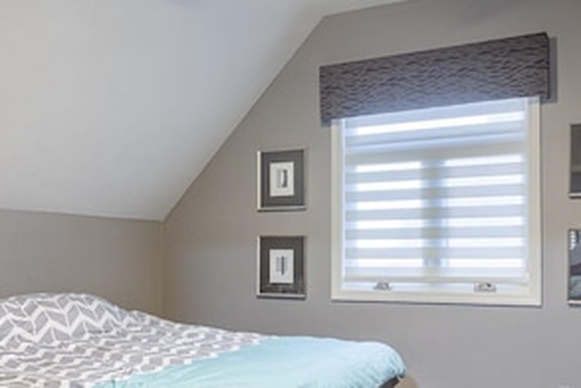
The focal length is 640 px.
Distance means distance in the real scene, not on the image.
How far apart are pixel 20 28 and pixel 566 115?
301 cm

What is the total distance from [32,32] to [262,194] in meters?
2.05

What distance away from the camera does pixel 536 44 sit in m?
3.92

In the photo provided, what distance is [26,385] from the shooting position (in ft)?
7.29

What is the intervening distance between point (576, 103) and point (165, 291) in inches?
125

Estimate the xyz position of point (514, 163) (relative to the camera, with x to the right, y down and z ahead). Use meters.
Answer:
(1.37, -0.17, 4.03)

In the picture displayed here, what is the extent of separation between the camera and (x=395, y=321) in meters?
4.21

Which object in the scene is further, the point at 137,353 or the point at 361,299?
the point at 361,299

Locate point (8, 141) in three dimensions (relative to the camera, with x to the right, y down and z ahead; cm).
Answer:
(-153, -28, 348)

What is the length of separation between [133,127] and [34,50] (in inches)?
39.5

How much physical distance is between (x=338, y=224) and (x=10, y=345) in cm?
228

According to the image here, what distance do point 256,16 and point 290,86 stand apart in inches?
27.0

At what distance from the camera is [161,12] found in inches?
142

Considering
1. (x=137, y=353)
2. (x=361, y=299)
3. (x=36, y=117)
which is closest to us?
(x=137, y=353)

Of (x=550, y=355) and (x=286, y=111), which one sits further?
(x=286, y=111)

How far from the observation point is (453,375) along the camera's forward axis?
4006 mm

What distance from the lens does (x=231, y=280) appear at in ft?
15.7

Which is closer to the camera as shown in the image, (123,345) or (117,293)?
(123,345)

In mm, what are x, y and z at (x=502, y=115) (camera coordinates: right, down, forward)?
(1301, -463, 4094)

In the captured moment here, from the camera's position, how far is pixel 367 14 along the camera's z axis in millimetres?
4497

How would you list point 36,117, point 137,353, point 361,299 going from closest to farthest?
1. point 137,353
2. point 36,117
3. point 361,299

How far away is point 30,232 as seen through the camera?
13.1ft

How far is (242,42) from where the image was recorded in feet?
13.9
